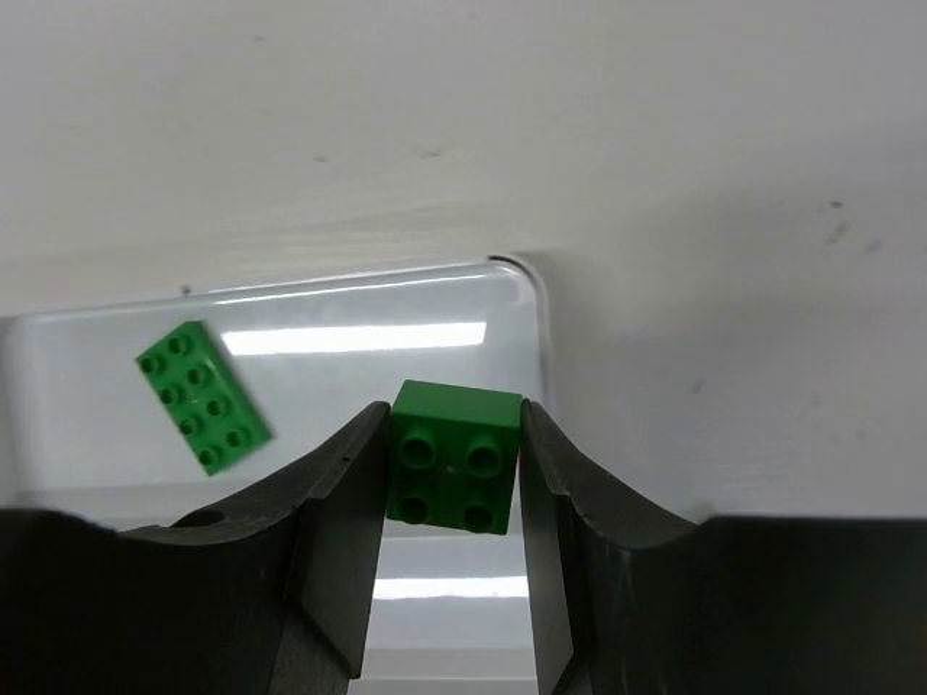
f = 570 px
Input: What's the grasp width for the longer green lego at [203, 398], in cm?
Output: 3.5 cm
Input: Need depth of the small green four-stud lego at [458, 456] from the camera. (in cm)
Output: 13.2 cm
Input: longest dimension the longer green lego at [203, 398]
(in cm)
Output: 6.3 cm
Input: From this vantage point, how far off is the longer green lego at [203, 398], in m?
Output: 0.249 m
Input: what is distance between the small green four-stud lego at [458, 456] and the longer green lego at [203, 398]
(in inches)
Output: 6.5 in
